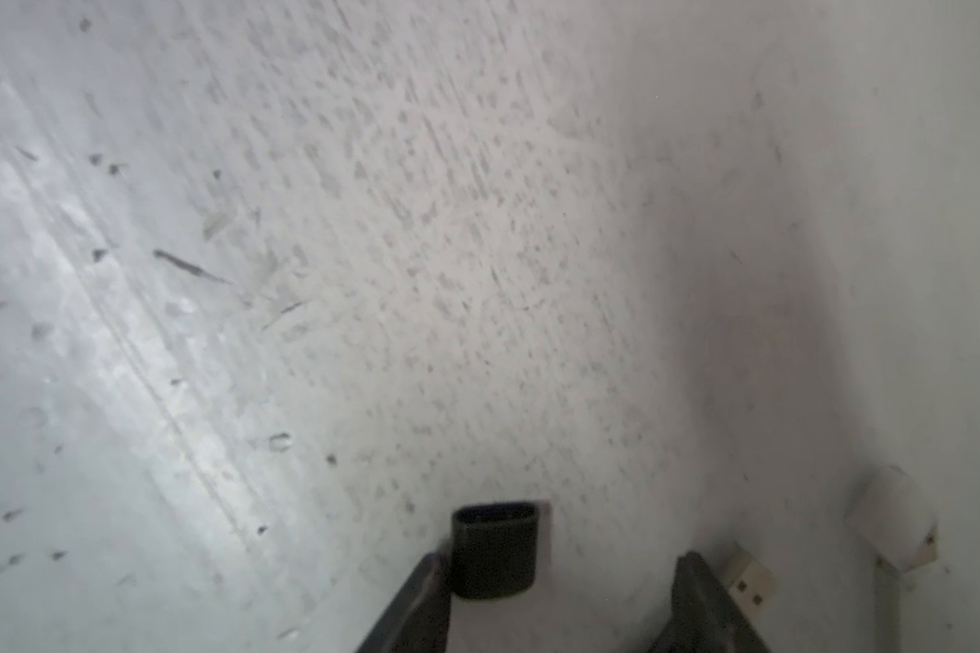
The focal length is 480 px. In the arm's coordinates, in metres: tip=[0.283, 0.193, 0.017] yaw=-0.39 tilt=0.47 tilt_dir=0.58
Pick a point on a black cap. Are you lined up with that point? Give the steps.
Black cap: pixel (494, 553)
Where the gripper would land: (554, 553)
Gap right in the picture ≈ -0.013 m
Gap up in the picture ≈ 0.005 m
Picture right, in the arm's axes = (cos(yaw), sin(yaw)) = (cos(-0.39), sin(-0.39)) = (0.925, -0.380)
Picture up, in the arm's axes = (-sin(yaw), cos(yaw)) = (0.380, 0.925)
Move = gap right · picture right + gap up · picture up = -0.013 · (0.925, -0.380) + 0.005 · (0.380, 0.925) = (-0.010, 0.010) m
Goal = tip + move = (0.283, 0.193) + (-0.010, 0.010) = (0.273, 0.203) m
Length of the move = √((-0.010)² + 0.010²) = 0.014 m
Lined up (within 0.02 m)? 0.014 < 0.02, so yes
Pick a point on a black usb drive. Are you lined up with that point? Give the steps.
Black usb drive: pixel (750, 581)
Where the gripper would land: (554, 553)
Gap right in the picture ≈ 0.048 m
Gap up in the picture ≈ -0.012 m
Picture right, in the arm's axes = (cos(yaw), sin(yaw)) = (cos(-0.39), sin(-0.39)) = (0.925, -0.380)
Picture up, in the arm's axes = (-sin(yaw), cos(yaw)) = (0.380, 0.925)
Move = gap right · picture right + gap up · picture up = 0.048 · (0.925, -0.380) + (-0.012) · (0.380, 0.925) = (0.040, -0.029) m
Goal = tip + move = (0.283, 0.193) + (0.040, -0.029) = (0.323, 0.164) m
Length of the move = √(0.040² + (-0.029)²) = 0.049 m
Lined up (within 0.02 m)? 0.049 ≥ 0.02, so no
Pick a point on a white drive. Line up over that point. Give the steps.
White drive: pixel (901, 639)
Where the gripper would land: (554, 553)
Gap right in the picture ≈ 0.094 m
Gap up in the picture ≈ -0.034 m
Picture right, in the arm's axes = (cos(yaw), sin(yaw)) = (cos(-0.39), sin(-0.39)) = (0.925, -0.380)
Picture up, in the arm's axes = (-sin(yaw), cos(yaw)) = (0.380, 0.925)
Move = gap right · picture right + gap up · picture up = 0.094 · (0.925, -0.380) + (-0.034) · (0.380, 0.925) = (0.074, -0.067) m
Goal = tip + move = (0.283, 0.193) + (0.074, -0.067) = (0.357, 0.126) m
Length of the move = √(0.074² + (-0.067)²) = 0.100 m
Already lined up (within 0.02 m)? 0.100 ≥ 0.02, so no
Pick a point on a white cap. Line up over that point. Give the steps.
White cap: pixel (894, 504)
Where the gripper would land: (554, 553)
Gap right in the picture ≈ 0.091 m
Gap up in the picture ≈ 0.000 m
Picture right, in the arm's axes = (cos(yaw), sin(yaw)) = (cos(-0.39), sin(-0.39)) = (0.925, -0.380)
Picture up, in the arm's axes = (-sin(yaw), cos(yaw)) = (0.380, 0.925)
Move = gap right · picture right + gap up · picture up = 0.091 · (0.925, -0.380) + 0.000 · (0.380, 0.925) = (0.084, -0.035) m
Goal = tip + move = (0.283, 0.193) + (0.084, -0.035) = (0.367, 0.158) m
Length of the move = √(0.084² + (-0.035)²) = 0.091 m
Already lined up (within 0.02 m)? 0.091 ≥ 0.02, so no
